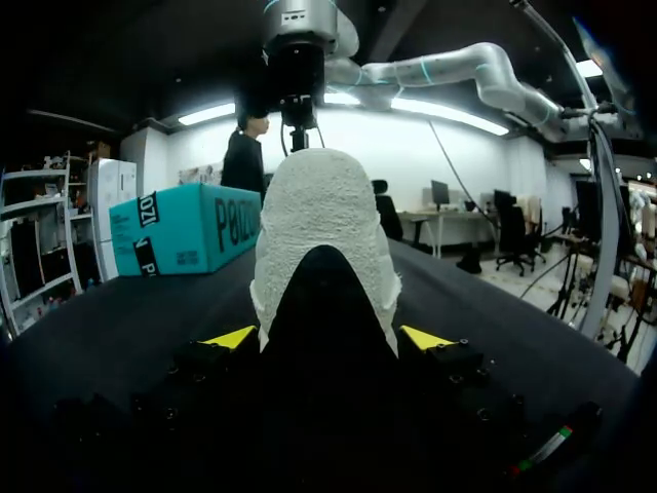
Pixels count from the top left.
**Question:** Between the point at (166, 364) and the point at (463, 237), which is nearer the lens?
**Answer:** the point at (166, 364)

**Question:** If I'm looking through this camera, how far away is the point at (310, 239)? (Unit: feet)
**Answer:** approx. 0.3 feet

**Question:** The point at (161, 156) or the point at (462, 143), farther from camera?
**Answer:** the point at (462, 143)

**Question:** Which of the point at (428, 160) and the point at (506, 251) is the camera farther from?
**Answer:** the point at (428, 160)

